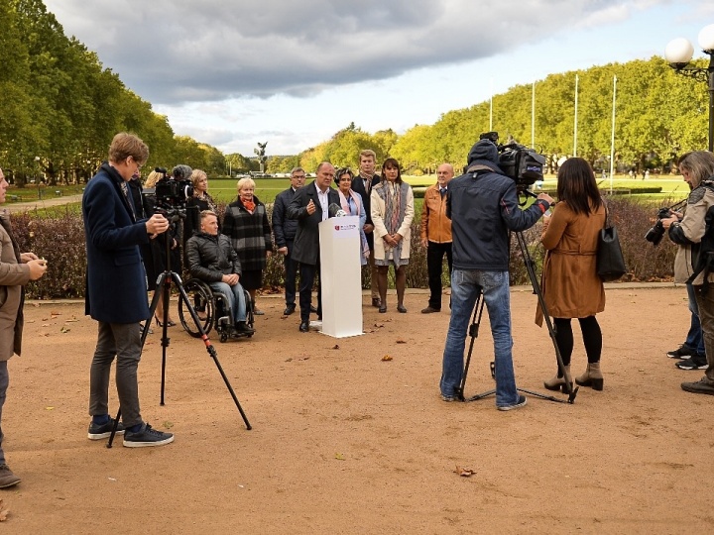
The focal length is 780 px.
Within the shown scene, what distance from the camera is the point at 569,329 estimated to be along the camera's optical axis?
637 cm

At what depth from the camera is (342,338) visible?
883 centimetres

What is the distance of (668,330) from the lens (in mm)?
9084

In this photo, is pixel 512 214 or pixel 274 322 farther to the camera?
pixel 274 322

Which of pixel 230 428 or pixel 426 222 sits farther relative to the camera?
pixel 426 222

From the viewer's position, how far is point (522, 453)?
508 centimetres

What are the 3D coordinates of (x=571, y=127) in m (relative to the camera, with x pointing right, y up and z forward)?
(20.00, 13.07, 73.08)

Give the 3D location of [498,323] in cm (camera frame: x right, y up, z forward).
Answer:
(105, -42, 585)

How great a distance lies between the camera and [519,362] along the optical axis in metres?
7.59

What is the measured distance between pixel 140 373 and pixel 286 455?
267 cm

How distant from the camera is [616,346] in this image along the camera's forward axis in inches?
327

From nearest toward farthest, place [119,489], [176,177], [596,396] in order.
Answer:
[119,489]
[176,177]
[596,396]

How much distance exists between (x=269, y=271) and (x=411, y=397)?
6154mm

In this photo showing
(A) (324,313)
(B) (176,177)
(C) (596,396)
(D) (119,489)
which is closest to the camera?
(D) (119,489)

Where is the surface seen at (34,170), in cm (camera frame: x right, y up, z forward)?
(-1806, 541, 4357)

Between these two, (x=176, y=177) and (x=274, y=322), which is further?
(x=274, y=322)

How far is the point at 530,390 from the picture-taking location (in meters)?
6.55

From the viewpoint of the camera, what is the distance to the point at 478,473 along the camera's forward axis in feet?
15.5

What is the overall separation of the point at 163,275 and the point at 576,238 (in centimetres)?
312

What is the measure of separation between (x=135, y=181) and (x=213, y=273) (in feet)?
4.81

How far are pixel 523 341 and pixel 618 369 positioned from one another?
135 centimetres

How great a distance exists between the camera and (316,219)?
9.25 metres

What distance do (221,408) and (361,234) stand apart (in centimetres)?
409
